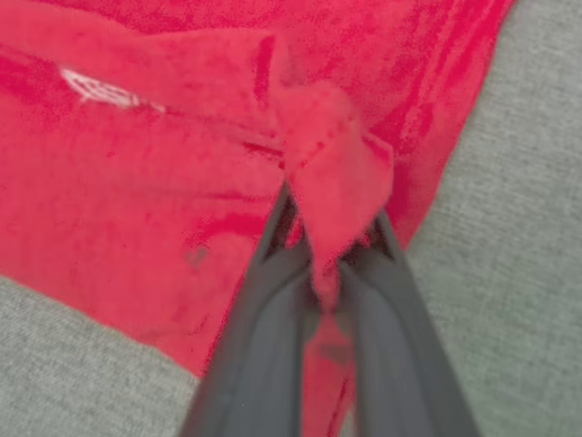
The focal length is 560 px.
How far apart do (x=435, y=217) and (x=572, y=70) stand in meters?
0.057

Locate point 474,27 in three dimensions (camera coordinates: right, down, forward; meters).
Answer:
(0.051, -0.053, 0.146)

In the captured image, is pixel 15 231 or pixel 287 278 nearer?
pixel 287 278

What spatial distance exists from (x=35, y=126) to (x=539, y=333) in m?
0.149

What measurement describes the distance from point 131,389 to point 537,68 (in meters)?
0.142

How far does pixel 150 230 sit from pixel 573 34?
131 mm

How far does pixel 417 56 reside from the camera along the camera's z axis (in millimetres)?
148

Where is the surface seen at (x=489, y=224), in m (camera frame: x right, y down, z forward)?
(0.052, 0.001, 0.145)

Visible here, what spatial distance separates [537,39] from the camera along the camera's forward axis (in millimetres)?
148

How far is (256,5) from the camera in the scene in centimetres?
15.6

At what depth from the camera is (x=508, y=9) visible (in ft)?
0.481

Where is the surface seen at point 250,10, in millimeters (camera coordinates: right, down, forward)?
(-12, -61, 156)

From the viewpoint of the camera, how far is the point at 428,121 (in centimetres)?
14.6

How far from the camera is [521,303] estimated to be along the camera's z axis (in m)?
0.142

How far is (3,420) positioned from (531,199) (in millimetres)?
156

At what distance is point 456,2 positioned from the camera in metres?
0.147

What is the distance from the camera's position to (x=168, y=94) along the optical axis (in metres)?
0.151

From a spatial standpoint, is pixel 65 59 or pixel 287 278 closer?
pixel 287 278

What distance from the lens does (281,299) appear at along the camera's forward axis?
0.077 metres

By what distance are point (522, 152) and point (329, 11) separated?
0.067 metres
